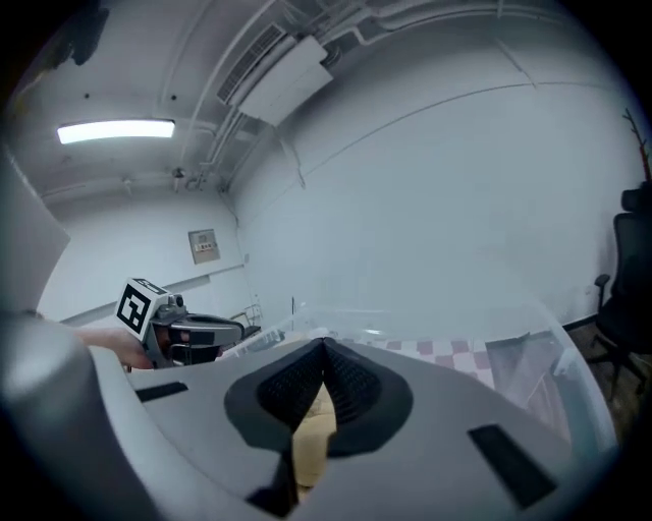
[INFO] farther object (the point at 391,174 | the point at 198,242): The point at 198,242
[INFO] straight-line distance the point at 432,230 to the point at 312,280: 4.5 ft
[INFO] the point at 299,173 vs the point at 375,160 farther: The point at 299,173
